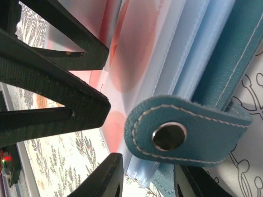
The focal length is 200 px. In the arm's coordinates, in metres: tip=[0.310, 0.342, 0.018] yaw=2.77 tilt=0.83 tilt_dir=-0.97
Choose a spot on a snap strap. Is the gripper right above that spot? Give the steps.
Snap strap: pixel (181, 133)
Going straight down, the gripper lands at: (151, 162)
Gap right in the picture ≈ 0.030 m
Gap up in the picture ≈ 0.022 m
Picture right, in the arm's axes = (cos(yaw), sin(yaw)) = (cos(2.77), sin(2.77)) = (-0.932, 0.363)
Picture up, in the arm's axes = (-sin(yaw), cos(yaw)) = (-0.363, -0.932)
Move = gap right * picture right + gap up * picture up = 0.030 * (-0.932, 0.363) + 0.022 * (-0.363, -0.932) = (-0.036, -0.010) m
New position = tip + move = (0.310, 0.342) + (-0.036, -0.010) = (0.274, 0.332) m
Length of the move = sqrt((-0.036)^2 + (-0.010)^2) = 0.037 m
Lined up (within 0.02 m)? 0.037 >= 0.02, so no
